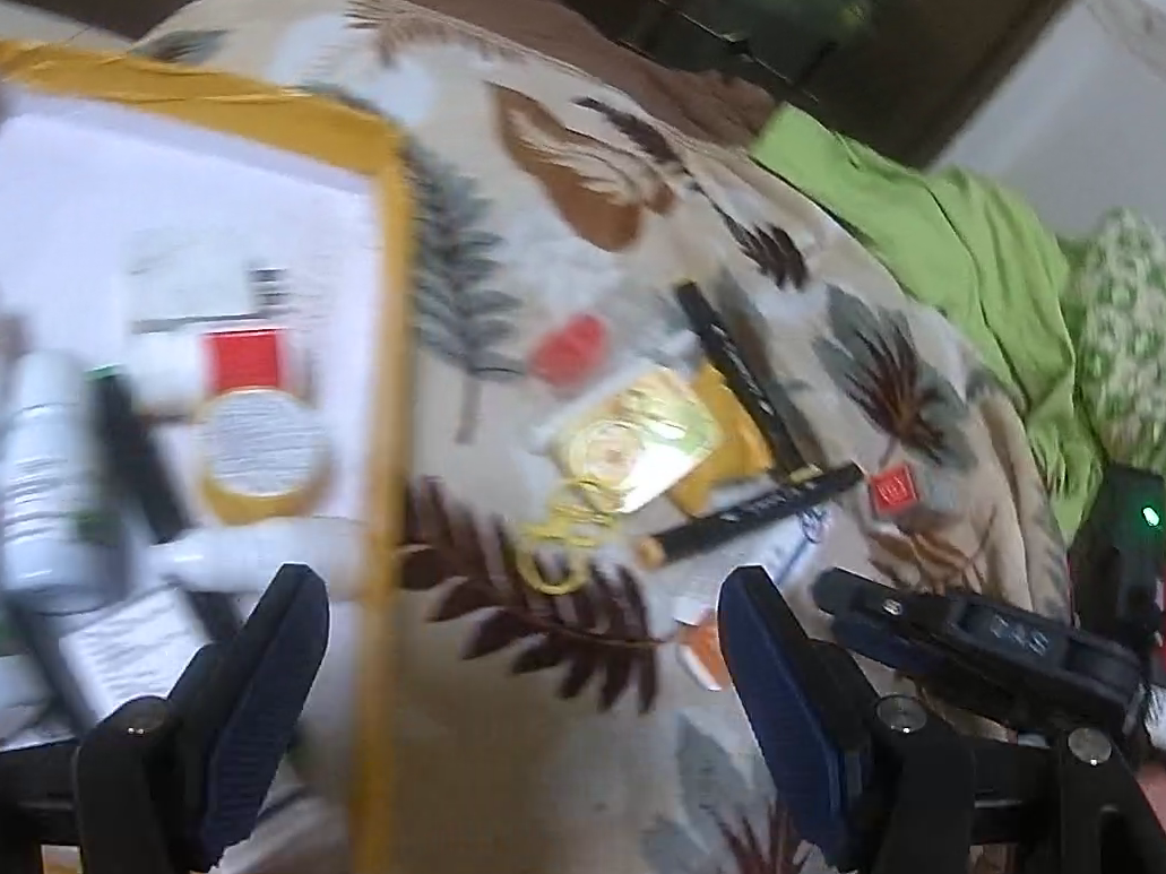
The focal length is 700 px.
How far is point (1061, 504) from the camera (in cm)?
46.2
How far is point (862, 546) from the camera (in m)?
0.372
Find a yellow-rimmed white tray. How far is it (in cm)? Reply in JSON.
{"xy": [29, 173], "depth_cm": 24.9}
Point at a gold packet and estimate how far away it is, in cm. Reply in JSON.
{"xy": [632, 443], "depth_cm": 29.0}
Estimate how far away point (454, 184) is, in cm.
37.0
